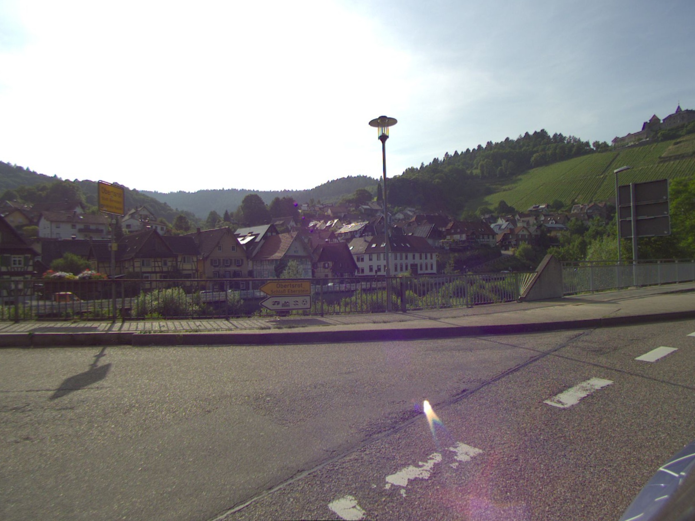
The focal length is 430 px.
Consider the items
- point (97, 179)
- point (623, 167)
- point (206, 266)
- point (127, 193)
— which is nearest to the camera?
point (97, 179)

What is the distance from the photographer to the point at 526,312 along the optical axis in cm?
1068

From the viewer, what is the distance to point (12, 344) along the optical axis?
24.7ft

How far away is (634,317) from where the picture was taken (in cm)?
1019

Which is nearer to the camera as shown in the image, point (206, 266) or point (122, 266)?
point (122, 266)

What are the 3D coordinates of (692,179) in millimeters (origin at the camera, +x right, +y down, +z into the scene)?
(30762, -6963, 40027)

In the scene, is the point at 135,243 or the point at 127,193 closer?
the point at 127,193

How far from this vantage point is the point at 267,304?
9976 millimetres

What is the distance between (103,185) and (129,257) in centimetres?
5947

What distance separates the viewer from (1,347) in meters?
7.33

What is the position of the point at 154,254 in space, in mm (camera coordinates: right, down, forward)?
(-29557, -909, 64510)

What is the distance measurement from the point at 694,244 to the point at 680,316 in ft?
119

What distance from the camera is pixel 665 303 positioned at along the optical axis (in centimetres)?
1217

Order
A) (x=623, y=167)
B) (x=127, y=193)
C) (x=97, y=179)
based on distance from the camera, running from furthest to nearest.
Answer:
(x=623, y=167) → (x=127, y=193) → (x=97, y=179)

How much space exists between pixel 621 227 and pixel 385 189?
13.0 m

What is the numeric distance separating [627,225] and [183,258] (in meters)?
62.2

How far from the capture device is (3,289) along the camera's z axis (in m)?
9.04

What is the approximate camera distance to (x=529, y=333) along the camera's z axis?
8.70m

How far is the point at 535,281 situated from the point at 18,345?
13.6m

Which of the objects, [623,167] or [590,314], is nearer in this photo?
[590,314]

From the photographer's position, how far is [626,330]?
29.4 feet

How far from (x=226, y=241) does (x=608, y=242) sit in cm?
5757

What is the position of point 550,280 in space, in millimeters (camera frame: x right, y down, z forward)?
(6688, 630, 14626)
